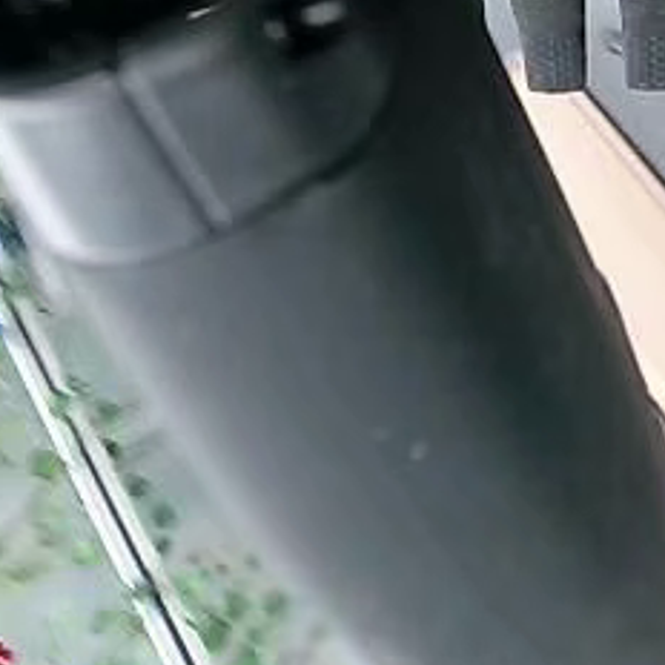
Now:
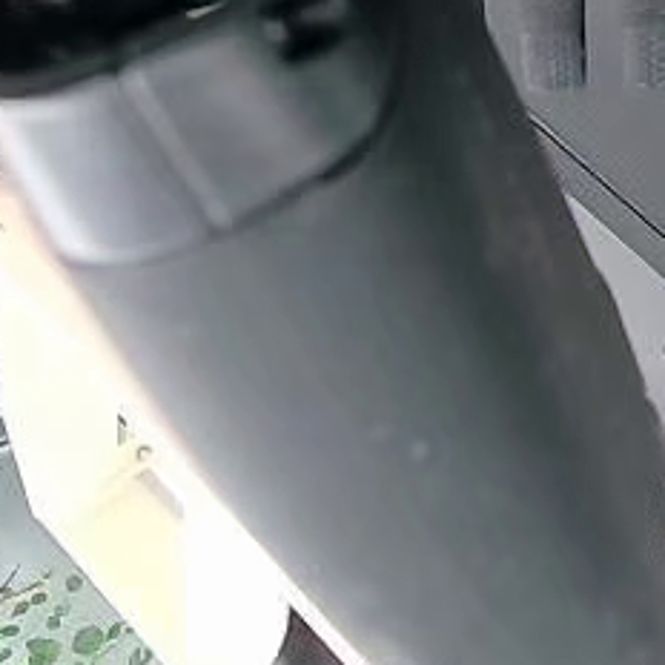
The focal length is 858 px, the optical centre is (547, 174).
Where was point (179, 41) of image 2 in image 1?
on the gripper
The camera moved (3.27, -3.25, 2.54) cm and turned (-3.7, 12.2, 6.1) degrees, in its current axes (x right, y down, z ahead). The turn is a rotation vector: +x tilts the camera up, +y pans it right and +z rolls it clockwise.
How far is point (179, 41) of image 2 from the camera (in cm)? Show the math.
Same point in image 1: it moves with the camera, so can't triangulate
Depth: about 5.2 cm
